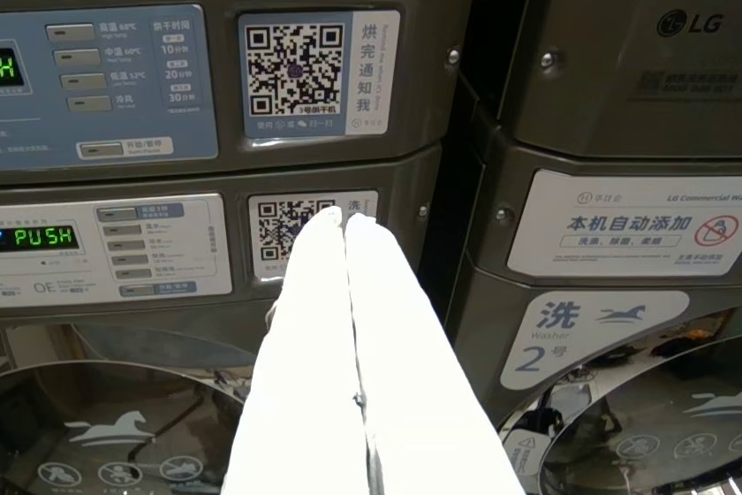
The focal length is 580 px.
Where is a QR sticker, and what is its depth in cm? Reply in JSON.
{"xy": [295, 50], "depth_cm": 36.5}
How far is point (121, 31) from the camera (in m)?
0.34
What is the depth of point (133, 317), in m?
0.51
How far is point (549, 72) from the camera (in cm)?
40.3
